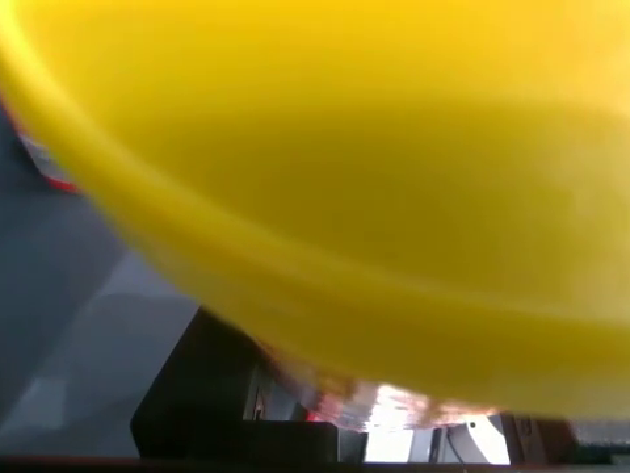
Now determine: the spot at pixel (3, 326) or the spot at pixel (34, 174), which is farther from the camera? spot at pixel (34, 174)
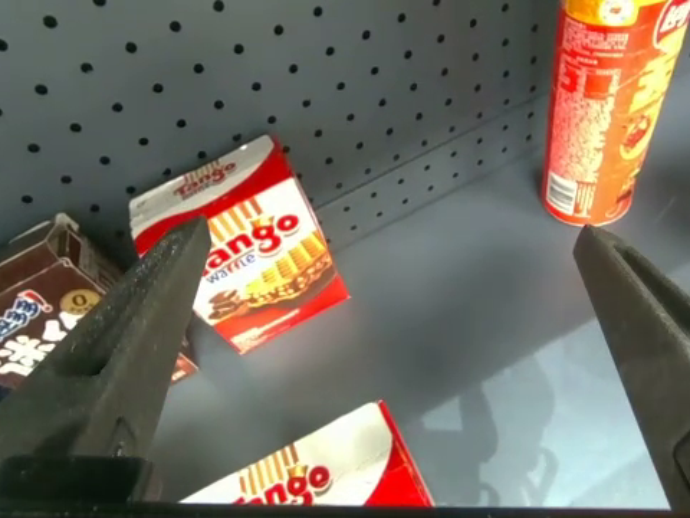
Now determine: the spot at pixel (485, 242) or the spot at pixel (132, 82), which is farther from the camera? spot at pixel (485, 242)
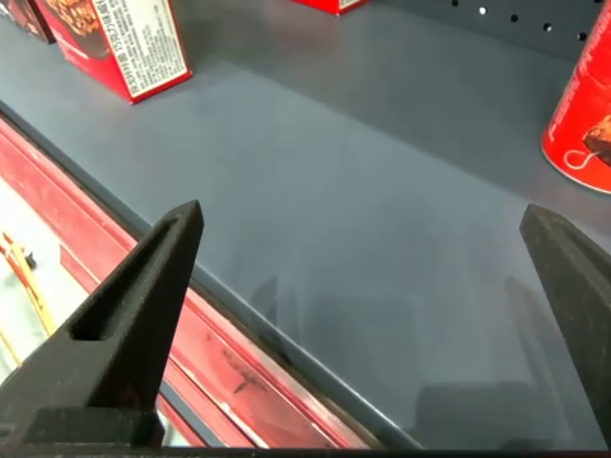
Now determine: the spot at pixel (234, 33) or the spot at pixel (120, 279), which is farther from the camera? spot at pixel (234, 33)
